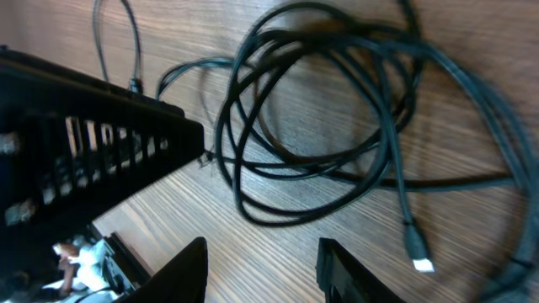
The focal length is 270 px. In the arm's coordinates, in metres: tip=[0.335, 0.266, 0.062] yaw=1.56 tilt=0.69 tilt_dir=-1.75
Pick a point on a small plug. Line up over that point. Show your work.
Small plug: at (416, 245)
Going straight down, the gripper lands at: (351, 182)
Error right in the picture: about 0.036 m
Error up in the picture: about -0.023 m
Picture right, in the arm's axes = (cos(yaw), sin(yaw)) = (cos(1.56), sin(1.56)) = (0.011, 1.000)
Picture up, in the arm's axes = (-sin(yaw), cos(yaw)) = (-1.000, 0.011)
Move = error right * picture right + error up * picture up = 0.036 * (0.011, 1.000) + (-0.023) * (-1.000, 0.011) = (0.023, 0.036) m
New position = tip + move = (0.335, 0.266) + (0.023, 0.036) = (0.358, 0.302) m
Length of the move = sqrt(0.023^2 + 0.036^2) = 0.043 m
Lined up before the move (within 0.02 m)? 0.043 >= 0.02, so no
